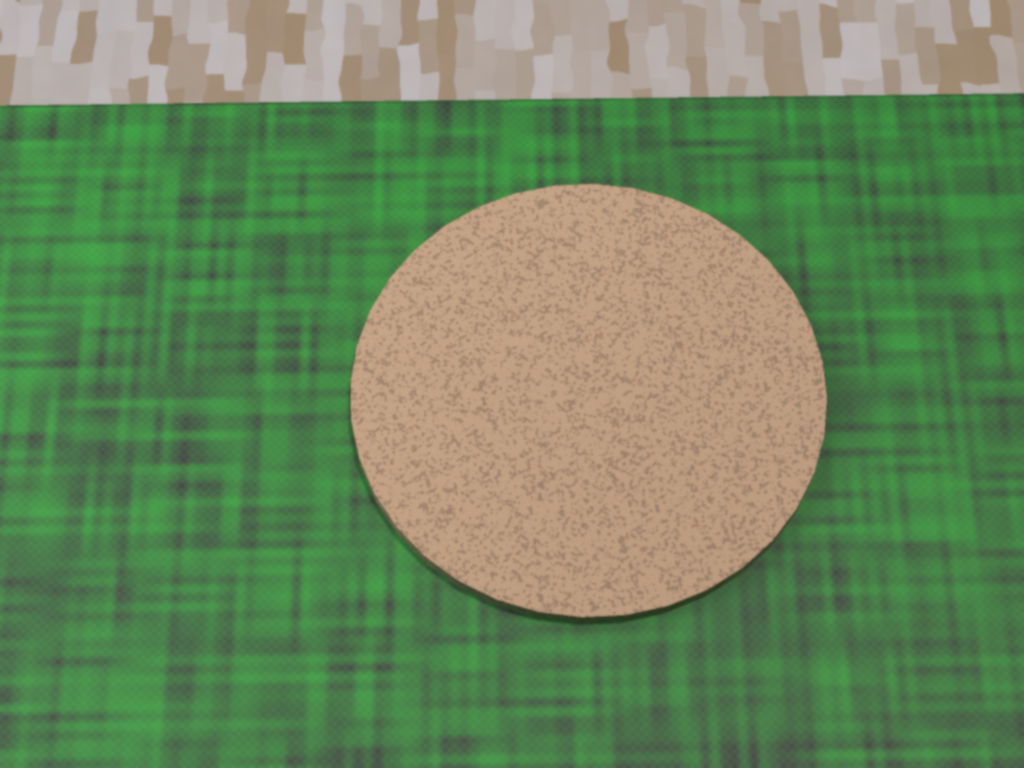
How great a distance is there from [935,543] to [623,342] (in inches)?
2.88

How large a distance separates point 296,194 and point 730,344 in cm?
9.7

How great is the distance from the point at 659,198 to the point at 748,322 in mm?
34

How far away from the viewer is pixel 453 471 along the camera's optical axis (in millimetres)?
411

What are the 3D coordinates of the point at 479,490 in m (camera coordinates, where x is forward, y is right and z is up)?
(0.409, -0.006, -0.021)

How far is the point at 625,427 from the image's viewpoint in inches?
16.31

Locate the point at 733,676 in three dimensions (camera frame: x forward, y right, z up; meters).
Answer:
(0.397, 0.042, -0.055)

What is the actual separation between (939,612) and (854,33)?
0.98 m

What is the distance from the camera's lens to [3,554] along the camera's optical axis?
1.339 ft

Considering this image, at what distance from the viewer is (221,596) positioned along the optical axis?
1.326 ft

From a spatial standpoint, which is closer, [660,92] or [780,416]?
[780,416]

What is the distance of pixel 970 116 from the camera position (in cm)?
44.9

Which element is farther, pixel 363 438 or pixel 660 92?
pixel 660 92

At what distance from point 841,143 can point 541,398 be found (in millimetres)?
89

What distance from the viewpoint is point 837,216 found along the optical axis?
0.44 m

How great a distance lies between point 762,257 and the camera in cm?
43.0

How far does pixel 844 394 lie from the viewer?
0.42 m

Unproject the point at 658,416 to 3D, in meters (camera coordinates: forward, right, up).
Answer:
(0.415, 0.029, -0.006)

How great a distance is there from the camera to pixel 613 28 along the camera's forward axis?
133.4 cm

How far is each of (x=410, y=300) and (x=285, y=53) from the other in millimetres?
929

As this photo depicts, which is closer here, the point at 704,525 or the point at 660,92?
the point at 704,525
